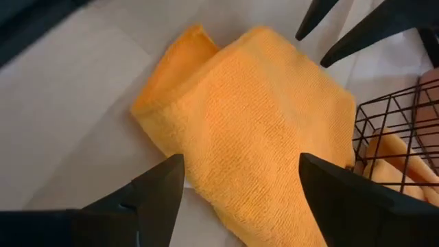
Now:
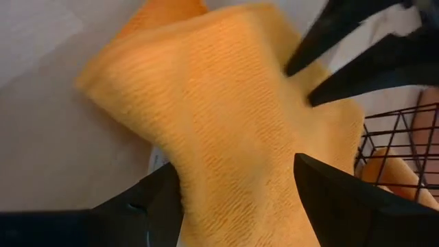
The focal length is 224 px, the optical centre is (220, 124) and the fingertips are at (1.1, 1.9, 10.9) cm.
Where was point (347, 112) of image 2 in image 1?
[340, 103]
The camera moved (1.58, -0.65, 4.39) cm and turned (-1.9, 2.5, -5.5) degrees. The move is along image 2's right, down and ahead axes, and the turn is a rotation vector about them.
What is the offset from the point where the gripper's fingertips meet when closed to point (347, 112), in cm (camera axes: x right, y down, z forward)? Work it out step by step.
Same point in image 1: (340, 103)
Lens distortion: small, but the parallax is too slight for a reliable depth
Estimated depth ≈ 18.0 cm
Right of the camera = (x - centre x) · depth / focal length = (347 - 220) · 18.0 / 224 = 10.2 cm
Down from the camera = (y - centre y) · depth / focal length = (112 - 124) · 18.0 / 224 = -1.0 cm
From the fingertips = (right, down, depth) - fingertips = (10.2, -1.0, 18.0) - (1.1, 1.9, 10.9) = (9.1, -2.9, 7.1) cm
Is that point where the fingertips would close? no
